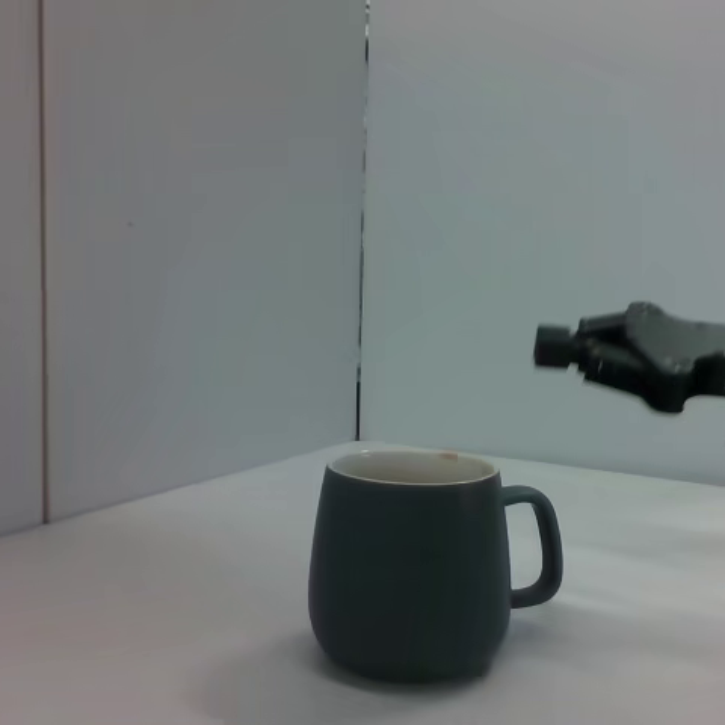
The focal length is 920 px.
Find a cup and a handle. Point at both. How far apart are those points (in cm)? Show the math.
Cup: at (413, 595), depth ≈ 39.1 cm
Handle: at (538, 592), depth ≈ 46.5 cm
Gap in the image plane ≈ 6.8 cm
Depth gap = 46.5 − 39.1 = 7.4 cm
Straight-line distance = √(gap in the image plane² + depth gap²) = √(6.8² + 7.4²) = 10.0 cm
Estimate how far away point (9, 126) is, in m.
0.577
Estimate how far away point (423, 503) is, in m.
0.396
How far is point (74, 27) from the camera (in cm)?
61.2
